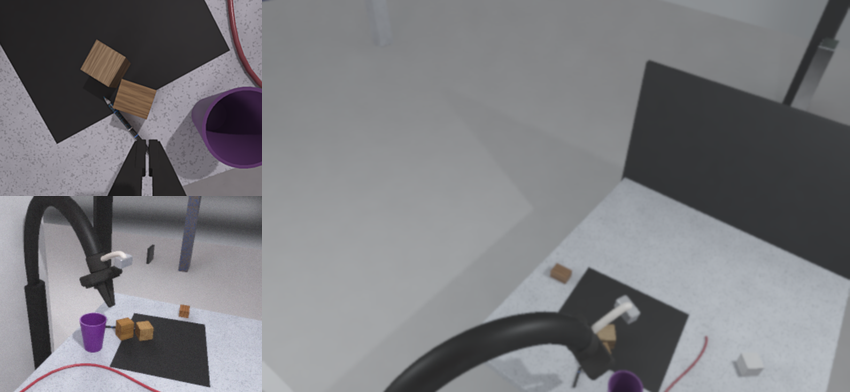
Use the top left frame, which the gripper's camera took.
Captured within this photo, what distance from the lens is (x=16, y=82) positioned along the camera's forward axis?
25.0 cm

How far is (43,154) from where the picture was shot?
0.246 m

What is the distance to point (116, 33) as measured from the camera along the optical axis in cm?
22.2

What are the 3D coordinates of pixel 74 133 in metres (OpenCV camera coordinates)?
(-0.084, 0.054, 0.236)

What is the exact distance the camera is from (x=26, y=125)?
0.818ft

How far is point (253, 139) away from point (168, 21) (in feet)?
0.572

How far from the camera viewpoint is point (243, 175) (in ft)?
1.901

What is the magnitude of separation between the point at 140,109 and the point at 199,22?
143 mm

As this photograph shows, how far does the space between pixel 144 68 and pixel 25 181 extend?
0.844ft

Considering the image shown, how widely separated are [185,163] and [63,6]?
281 mm

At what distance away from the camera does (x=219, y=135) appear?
18.1cm

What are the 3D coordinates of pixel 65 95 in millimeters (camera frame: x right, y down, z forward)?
(-94, -3, 237)

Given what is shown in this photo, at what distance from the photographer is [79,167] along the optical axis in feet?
0.778

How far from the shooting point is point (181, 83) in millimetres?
209

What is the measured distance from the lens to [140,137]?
216 millimetres

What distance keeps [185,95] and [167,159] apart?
4.85 inches

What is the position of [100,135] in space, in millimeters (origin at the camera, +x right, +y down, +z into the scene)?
(-44, 56, 230)
